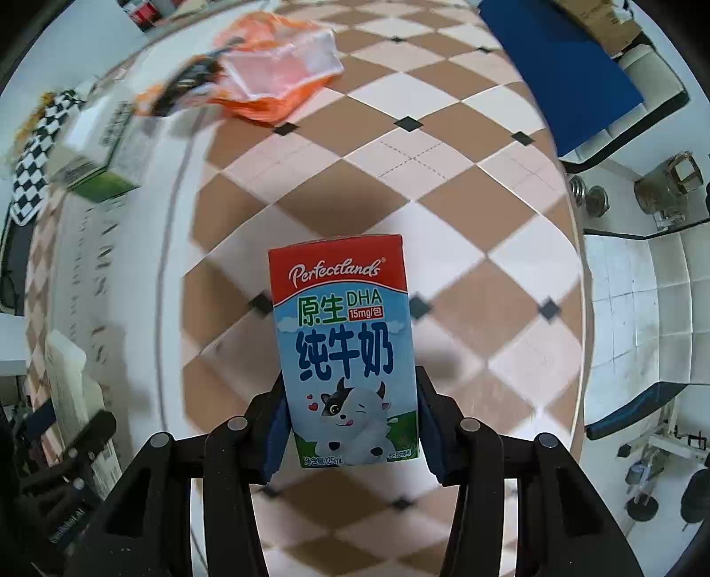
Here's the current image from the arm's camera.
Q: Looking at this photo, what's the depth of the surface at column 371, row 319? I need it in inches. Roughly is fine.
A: By my estimate, the surface at column 371, row 319 is 3 inches from the camera.
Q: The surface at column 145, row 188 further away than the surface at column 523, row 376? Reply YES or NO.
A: YES
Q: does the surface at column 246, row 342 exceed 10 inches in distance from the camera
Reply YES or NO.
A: NO
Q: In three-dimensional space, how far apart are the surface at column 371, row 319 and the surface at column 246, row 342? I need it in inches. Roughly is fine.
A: As the crow flies, the surface at column 371, row 319 to the surface at column 246, row 342 is 4 inches.
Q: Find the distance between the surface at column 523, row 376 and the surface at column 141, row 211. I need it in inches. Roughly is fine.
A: The surface at column 523, row 376 and the surface at column 141, row 211 sit about 13 inches from each other.
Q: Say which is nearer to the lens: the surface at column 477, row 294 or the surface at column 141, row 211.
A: Of the surface at column 477, row 294 and the surface at column 141, row 211, the lower depth value goes to the surface at column 477, row 294.
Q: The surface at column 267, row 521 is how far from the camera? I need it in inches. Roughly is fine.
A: The image puts the surface at column 267, row 521 at a depth of 5 inches.
